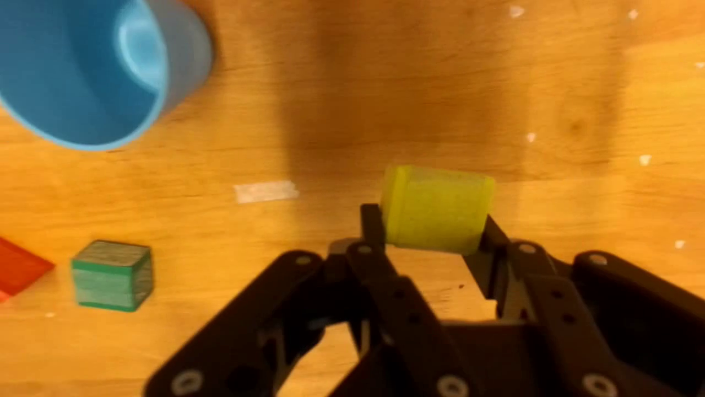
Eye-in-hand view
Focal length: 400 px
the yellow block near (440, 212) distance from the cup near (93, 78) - 21 cm
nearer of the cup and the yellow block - the yellow block
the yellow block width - 4 cm
